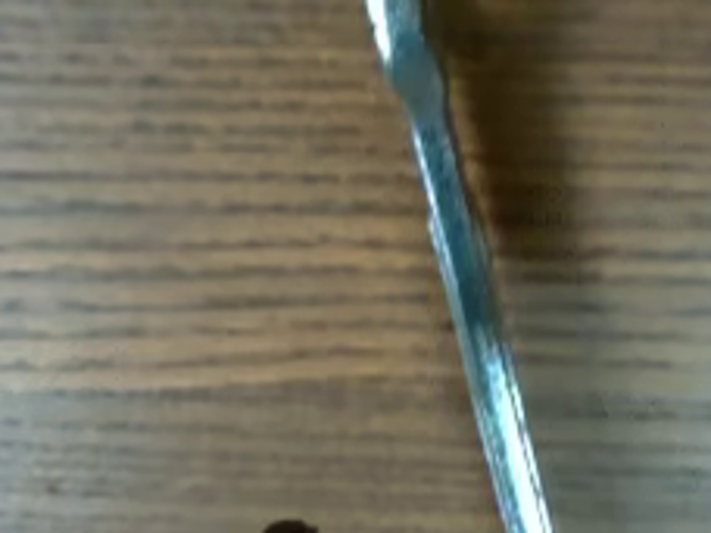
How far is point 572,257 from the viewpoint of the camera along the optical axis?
0.387ft

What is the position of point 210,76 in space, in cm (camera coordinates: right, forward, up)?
(-1.5, 11.4, 2.1)

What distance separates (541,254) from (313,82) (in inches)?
1.30

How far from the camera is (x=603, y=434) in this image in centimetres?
12.8

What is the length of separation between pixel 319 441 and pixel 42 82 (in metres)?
0.054

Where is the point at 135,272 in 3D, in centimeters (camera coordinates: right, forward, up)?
(-2.5, 12.5, -0.1)

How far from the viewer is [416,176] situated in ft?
0.379

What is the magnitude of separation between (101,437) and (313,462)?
0.027 metres

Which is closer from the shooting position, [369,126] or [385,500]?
[369,126]

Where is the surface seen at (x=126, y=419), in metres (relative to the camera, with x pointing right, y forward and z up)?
(-0.028, 0.134, -0.019)

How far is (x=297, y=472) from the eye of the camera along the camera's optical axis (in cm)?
13.5

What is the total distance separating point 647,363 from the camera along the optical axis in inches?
4.85

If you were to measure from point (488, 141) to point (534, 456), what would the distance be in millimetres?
43

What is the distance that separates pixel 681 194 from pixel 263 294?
2.00 inches

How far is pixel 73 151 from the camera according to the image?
0.119 m

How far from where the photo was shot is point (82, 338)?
5.09 inches

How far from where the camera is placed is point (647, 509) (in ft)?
0.436

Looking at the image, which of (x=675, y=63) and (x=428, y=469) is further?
(x=428, y=469)

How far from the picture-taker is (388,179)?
0.116m

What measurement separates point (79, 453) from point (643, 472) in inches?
2.85

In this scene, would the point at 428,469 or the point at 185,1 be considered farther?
the point at 428,469
